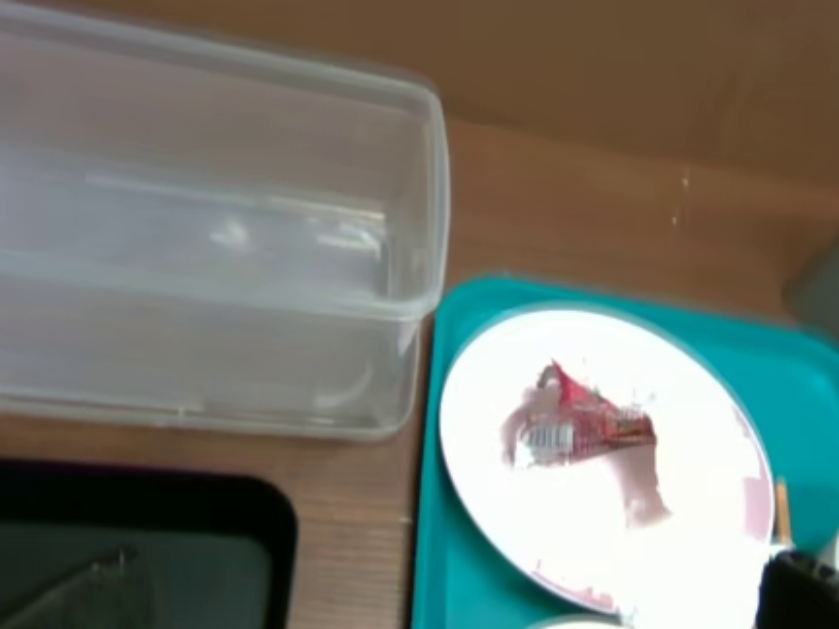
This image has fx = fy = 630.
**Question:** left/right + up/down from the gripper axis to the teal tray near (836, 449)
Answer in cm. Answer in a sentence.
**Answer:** Move the gripper 24.0 cm to the right and 16.0 cm down.

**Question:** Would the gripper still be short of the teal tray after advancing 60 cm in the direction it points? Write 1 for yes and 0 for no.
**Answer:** 0

